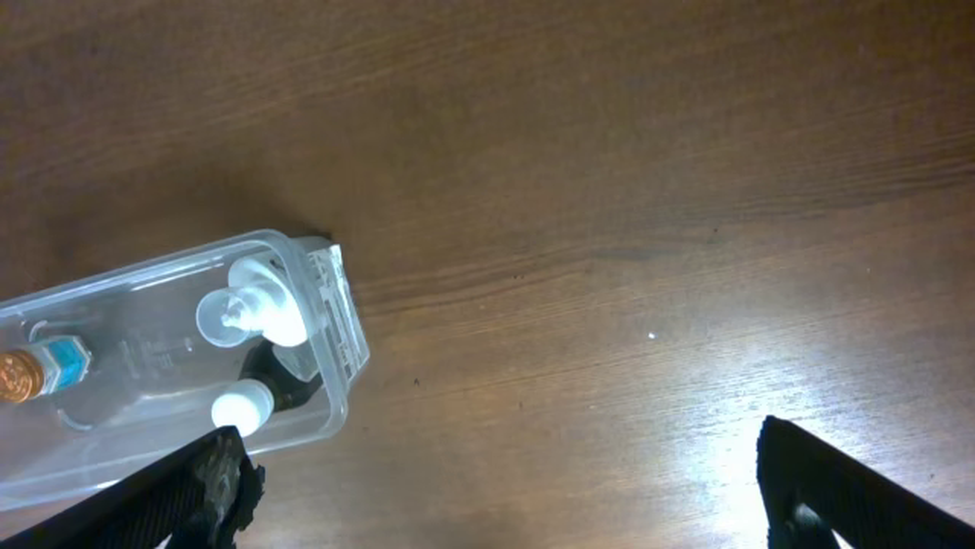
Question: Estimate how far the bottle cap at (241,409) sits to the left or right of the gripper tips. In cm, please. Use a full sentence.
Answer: The lateral move that lines the hand up with the bottle cap at (241,409) is 14.3 cm to the left.

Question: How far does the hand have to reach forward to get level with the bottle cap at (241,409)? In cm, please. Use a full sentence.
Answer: Along where the gripper points, the separation between its tips and the bottle cap at (241,409) is 15.7 cm.

